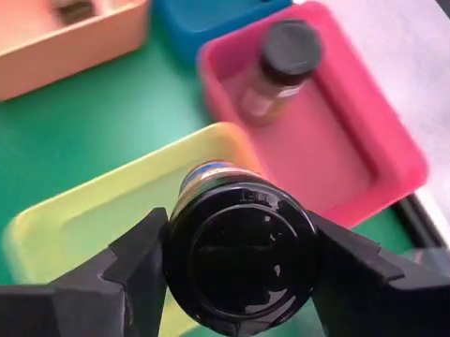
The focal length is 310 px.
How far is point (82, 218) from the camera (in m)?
0.279
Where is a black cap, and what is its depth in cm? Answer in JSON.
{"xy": [241, 253], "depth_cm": 8.2}
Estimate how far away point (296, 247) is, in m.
0.083
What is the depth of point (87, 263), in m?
0.066
